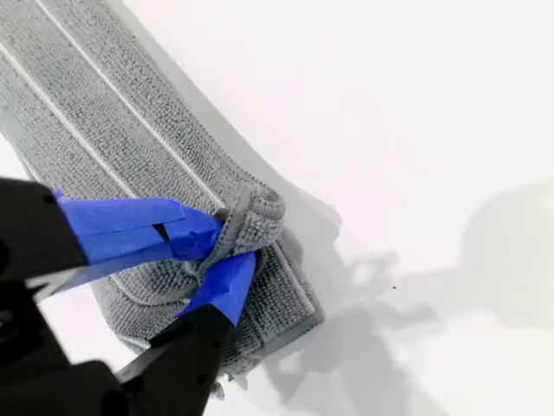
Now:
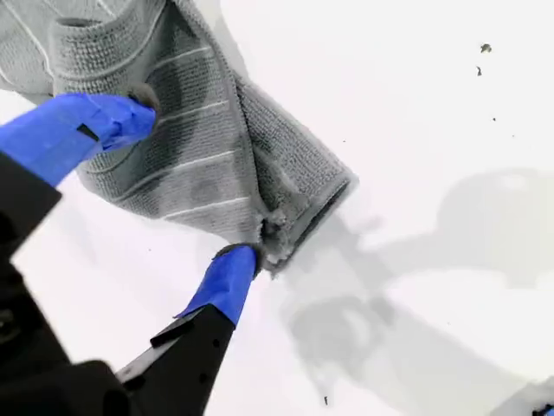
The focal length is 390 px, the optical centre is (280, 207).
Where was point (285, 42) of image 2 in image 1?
[296, 139]
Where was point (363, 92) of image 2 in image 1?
[389, 209]
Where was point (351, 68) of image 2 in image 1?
[376, 179]
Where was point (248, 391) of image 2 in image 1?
out of view
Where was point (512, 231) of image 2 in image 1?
out of view
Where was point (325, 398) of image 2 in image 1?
out of view
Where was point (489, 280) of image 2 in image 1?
out of view
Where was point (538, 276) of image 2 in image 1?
out of view
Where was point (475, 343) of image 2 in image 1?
out of view
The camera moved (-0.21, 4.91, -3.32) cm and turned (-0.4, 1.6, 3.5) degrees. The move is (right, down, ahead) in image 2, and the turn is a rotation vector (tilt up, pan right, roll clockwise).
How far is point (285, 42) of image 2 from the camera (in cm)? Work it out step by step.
Same point in image 1: (296, 139)
Lens distortion: small
With the camera's turn undone = (296, 139) rotated by (0.4, -1.6, -3.5) degrees = (281, 136)
Disparity in y = 136 − 42 = 94 px
Pixels from centre = 136 − 207 = -71 px
Depth = (focal length × move down − pixels from centre × move ahead) / disparity = (390 × 4.91 − (-71) × (-3.32)) / 94 = (1914.9 − 235.72) / 94 = 1679.18 / 94 = 17.9 cm
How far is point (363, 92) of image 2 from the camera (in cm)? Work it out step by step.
Same point in image 1: (389, 209)
Lens distortion: small
With the camera's turn undone = (389, 209) rotated by (0.4, -1.6, -3.5) degrees = (377, 200)
Disparity in y = 200 − 92 = 108 px
Pixels from centre = 200 − 207 = -7 px
Depth = (focal length × move down − pixels from centre × move ahead) / disparity = (390 × 4.91 − (-7) × (-3.32)) / 108 = (1914.9 − 23.24) / 108 = 1891.66 / 108 = 17.5 cm
